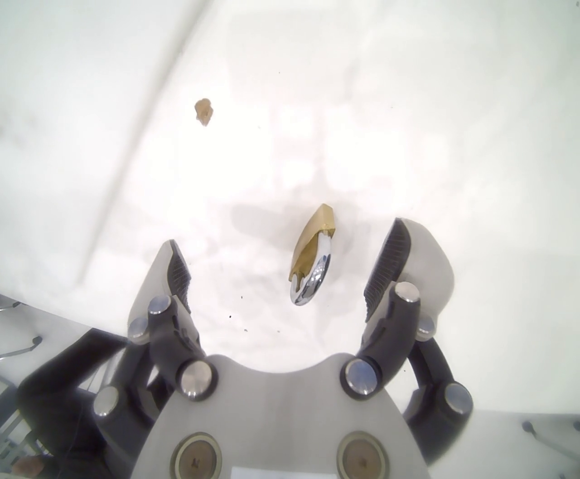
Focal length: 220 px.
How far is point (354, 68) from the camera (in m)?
0.110
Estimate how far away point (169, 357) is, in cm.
6.6
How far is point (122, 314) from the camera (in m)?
0.221
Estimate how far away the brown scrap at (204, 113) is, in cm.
12.7
